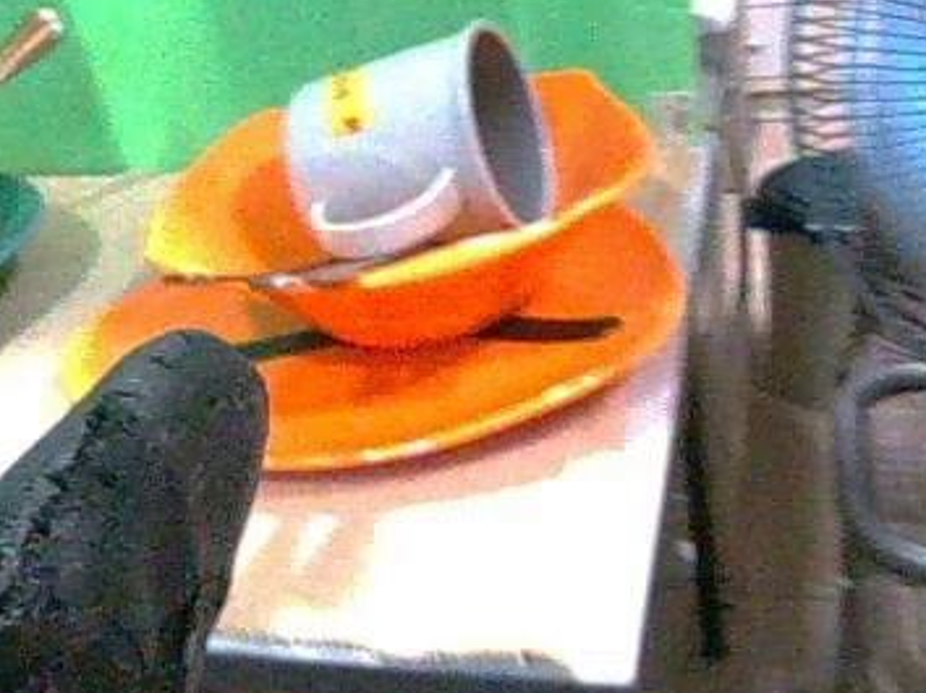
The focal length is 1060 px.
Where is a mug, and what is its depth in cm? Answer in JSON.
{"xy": [422, 145], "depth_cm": 35.8}
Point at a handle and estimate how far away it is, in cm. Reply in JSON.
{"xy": [422, 215], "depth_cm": 34.4}
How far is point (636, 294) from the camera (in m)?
0.359
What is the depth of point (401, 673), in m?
0.255
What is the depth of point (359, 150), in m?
0.369
